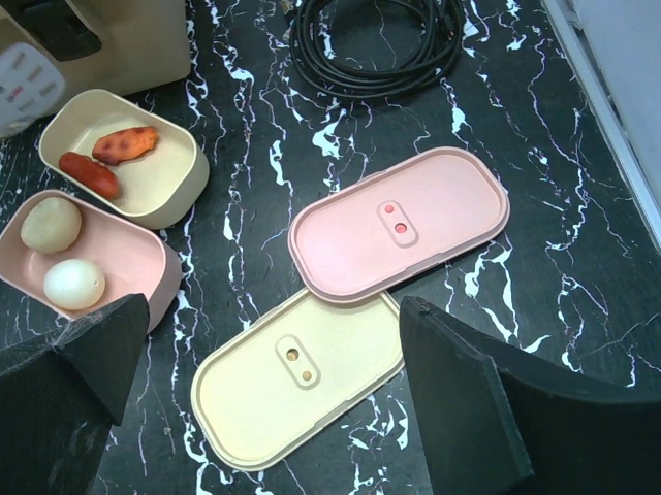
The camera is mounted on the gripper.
**Question:** Judging by depth only, is the surface at (655, 186) nearer to the viewer than the surface at (180, 38)?
1: No
2: Yes
**Answer:** 2

**Question:** Which lies at a shorter distance from the camera: the surface at (572, 360) or the surface at (29, 268)?
1: the surface at (29, 268)
2: the surface at (572, 360)
**Answer:** 2

**Question:** How far into the scene is the surface at (128, 155), counting from the camera?
1: 455 mm
2: 209 mm
**Answer:** 1

